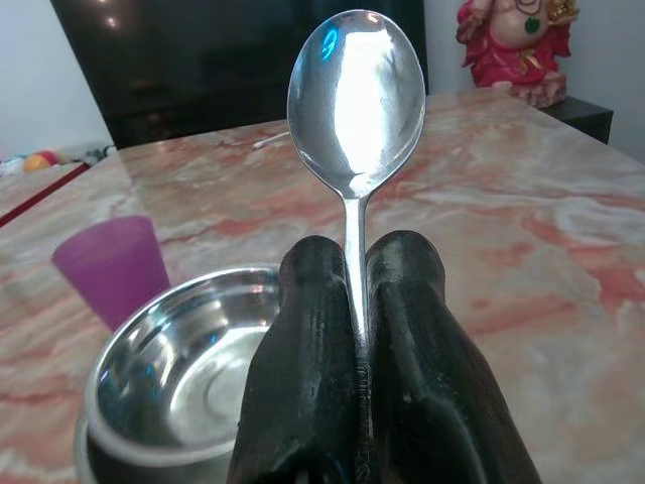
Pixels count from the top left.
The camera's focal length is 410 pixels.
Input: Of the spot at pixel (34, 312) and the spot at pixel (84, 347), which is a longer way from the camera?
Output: the spot at pixel (34, 312)
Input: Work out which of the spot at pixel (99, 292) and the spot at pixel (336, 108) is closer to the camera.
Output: the spot at pixel (336, 108)
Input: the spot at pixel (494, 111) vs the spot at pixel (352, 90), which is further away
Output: the spot at pixel (494, 111)
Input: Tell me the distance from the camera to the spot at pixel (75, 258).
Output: 11.8 inches
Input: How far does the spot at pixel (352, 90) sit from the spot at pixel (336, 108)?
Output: 0.3 inches
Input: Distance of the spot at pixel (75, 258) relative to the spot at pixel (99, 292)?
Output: 1.3 inches
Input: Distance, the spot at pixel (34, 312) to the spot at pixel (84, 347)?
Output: 4.2 inches
